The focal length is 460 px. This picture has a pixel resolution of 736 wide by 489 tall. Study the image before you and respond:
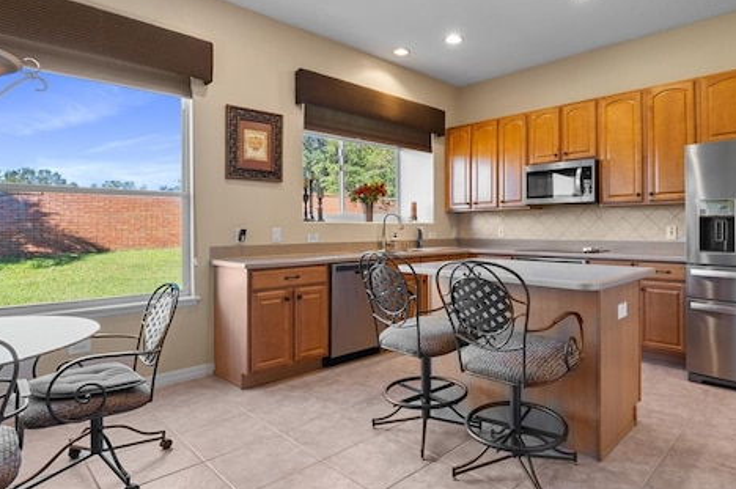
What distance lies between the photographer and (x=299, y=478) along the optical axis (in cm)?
228

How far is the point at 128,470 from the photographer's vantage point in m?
2.44

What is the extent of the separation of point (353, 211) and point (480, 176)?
1595 millimetres

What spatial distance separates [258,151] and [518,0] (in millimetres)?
2496

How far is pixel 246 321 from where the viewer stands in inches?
138

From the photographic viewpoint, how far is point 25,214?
326 centimetres

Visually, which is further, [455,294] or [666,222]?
[666,222]

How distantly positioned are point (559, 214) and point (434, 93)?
212cm

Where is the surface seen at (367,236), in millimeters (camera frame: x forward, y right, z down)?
(4970, 12, -92)

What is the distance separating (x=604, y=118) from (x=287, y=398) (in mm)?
3767

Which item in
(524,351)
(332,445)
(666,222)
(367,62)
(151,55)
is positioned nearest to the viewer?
(524,351)

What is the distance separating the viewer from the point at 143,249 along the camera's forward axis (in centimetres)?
370

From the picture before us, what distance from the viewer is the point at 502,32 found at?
4.17 metres

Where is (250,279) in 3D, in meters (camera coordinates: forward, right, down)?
(3.50, -0.83, 0.24)

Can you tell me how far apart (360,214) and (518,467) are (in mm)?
3295

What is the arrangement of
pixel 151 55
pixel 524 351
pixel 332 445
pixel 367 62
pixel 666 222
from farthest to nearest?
pixel 367 62 > pixel 666 222 > pixel 151 55 > pixel 332 445 > pixel 524 351

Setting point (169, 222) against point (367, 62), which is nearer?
point (169, 222)

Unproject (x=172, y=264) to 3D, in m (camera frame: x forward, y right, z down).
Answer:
(3.82, -1.50, 0.15)

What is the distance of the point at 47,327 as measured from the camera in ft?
7.19

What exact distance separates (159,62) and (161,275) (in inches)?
62.7

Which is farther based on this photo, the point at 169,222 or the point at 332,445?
the point at 169,222

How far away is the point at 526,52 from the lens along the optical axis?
4637mm

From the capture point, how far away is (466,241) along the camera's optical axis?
19.5 ft
